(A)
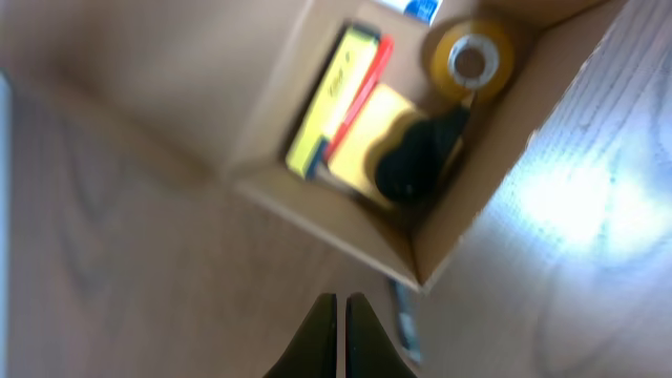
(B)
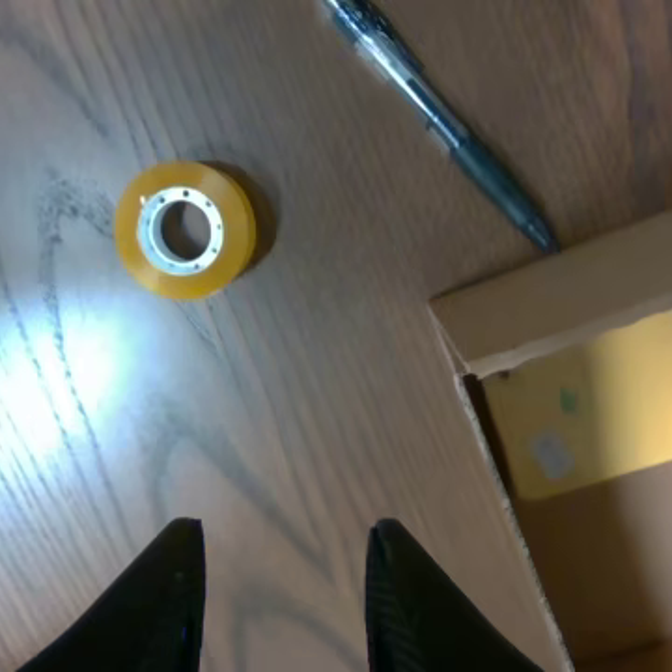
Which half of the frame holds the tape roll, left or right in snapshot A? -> right
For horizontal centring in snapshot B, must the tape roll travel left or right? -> right
